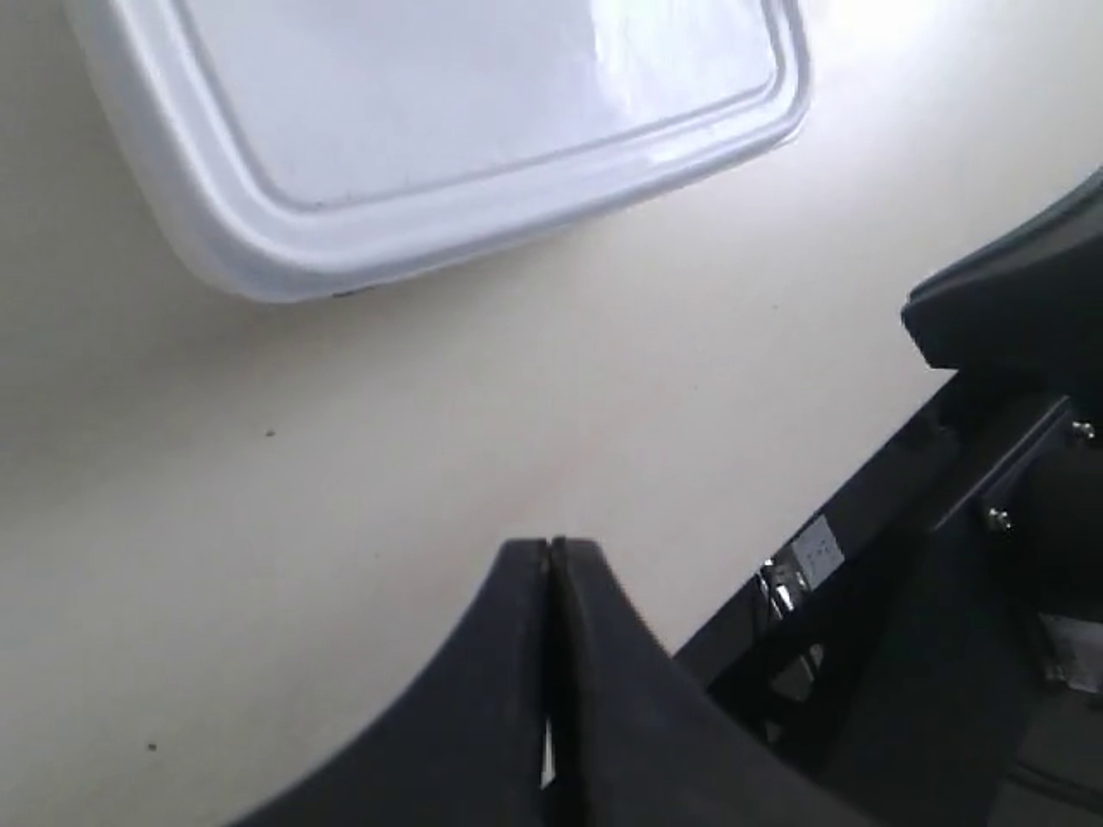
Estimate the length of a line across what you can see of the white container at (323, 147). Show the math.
Physical span ≈ 15.7 cm
Edge pixels: (126, 150), (760, 150)
Span in the image = 760 - 126 = 634 px
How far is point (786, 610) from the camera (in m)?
0.323
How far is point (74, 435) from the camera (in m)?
0.205
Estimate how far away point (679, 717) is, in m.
0.074
